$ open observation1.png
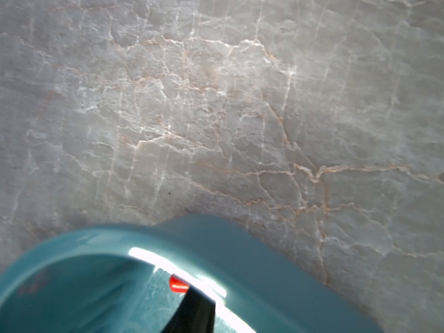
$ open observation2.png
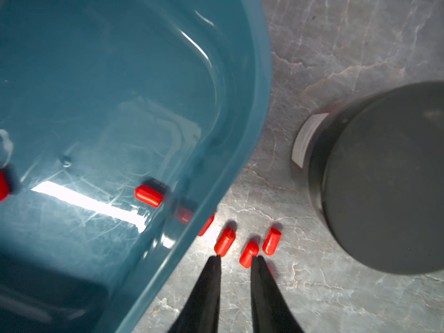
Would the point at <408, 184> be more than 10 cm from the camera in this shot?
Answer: No.
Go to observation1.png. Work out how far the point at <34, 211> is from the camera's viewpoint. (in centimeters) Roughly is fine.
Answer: 14 cm.
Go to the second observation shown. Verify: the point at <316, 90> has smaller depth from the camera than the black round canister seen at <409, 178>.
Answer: No.
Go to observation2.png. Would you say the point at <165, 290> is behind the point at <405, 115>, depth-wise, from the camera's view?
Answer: Yes.
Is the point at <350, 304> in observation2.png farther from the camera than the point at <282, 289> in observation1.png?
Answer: Yes.
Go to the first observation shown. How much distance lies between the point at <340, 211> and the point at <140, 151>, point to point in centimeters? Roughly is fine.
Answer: 12 cm.
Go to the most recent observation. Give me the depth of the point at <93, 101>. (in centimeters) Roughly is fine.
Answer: 12 cm.
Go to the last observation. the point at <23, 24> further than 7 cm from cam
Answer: Yes.
